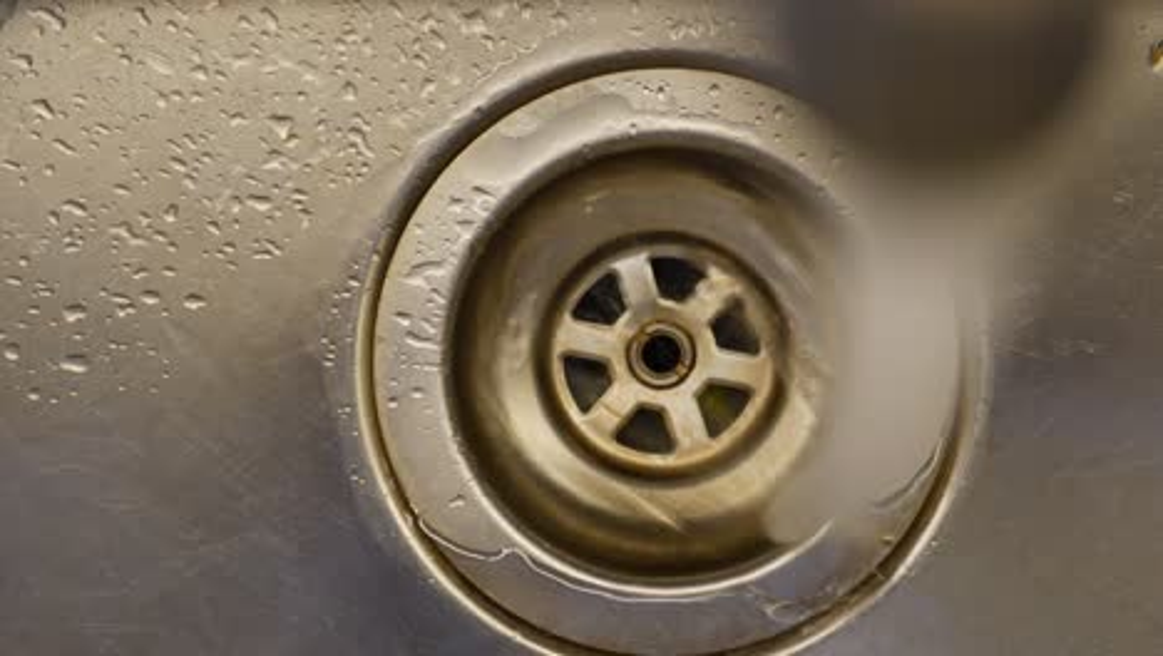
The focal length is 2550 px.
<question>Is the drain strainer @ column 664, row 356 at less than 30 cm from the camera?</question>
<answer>No.</answer>
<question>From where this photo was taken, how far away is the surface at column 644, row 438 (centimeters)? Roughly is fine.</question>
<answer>51 cm.</answer>
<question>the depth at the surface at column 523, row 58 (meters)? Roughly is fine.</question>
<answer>0.49 m.</answer>
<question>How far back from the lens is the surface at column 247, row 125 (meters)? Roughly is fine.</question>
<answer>0.49 m.</answer>
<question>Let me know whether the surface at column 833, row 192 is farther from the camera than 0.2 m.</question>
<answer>Yes.</answer>
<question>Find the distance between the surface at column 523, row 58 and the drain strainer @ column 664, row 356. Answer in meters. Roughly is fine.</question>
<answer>0.07 m.</answer>
